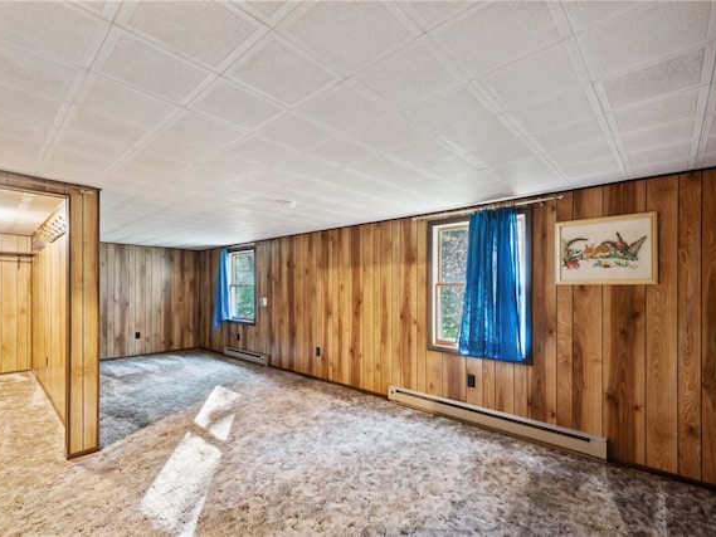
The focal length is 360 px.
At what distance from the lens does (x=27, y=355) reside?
18.3 ft

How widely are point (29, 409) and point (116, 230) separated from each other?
2.46 m

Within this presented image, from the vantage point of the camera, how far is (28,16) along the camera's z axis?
41.1 inches

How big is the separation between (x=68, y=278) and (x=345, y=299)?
10.2 feet

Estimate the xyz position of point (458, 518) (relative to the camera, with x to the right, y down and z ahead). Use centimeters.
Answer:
(61, 153, 220)

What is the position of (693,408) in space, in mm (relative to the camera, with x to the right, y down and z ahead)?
(2411, 1004, 2642)

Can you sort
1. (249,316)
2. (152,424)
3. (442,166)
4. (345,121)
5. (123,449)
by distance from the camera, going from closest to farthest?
1. (345,121)
2. (442,166)
3. (123,449)
4. (152,424)
5. (249,316)

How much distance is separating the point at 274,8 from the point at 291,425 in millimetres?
3468

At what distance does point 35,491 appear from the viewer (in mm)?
2337

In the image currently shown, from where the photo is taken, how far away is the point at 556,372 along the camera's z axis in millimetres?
3230

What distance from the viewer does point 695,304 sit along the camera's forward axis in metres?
2.65

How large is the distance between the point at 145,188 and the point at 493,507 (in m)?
3.51

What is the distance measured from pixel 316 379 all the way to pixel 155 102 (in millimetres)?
4458

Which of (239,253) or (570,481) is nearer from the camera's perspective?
(570,481)

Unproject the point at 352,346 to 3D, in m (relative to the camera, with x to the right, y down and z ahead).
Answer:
(-0.08, 1.07, 4.89)

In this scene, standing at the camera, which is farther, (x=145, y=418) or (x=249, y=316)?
(x=249, y=316)

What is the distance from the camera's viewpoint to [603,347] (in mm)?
3010

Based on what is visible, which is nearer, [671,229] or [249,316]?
[671,229]

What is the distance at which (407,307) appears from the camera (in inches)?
171

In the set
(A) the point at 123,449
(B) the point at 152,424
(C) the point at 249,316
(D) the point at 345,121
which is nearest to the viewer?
(D) the point at 345,121

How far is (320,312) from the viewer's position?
5.32 meters

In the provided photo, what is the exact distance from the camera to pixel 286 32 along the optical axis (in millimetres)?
1149

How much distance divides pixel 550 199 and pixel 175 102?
305cm
